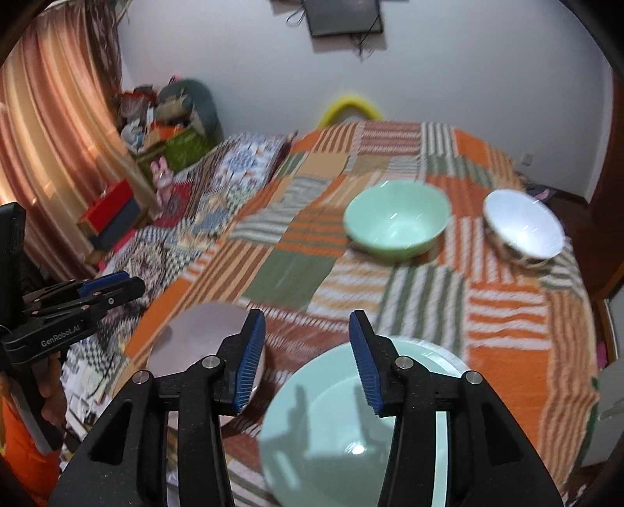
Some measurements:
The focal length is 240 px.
(1) What distance separates the spot at (413, 229) from the camera, in m?
Solution: approximately 0.319 meters
(2) Compute the depth of the spot at (417, 434) in camera coordinates. I need it in m.
Solution: approximately 0.046 meters
(3) If you measured straight from the spot at (417, 434) to the spot at (413, 229) with a ruler, what would you get, in m?
Solution: approximately 0.312 meters
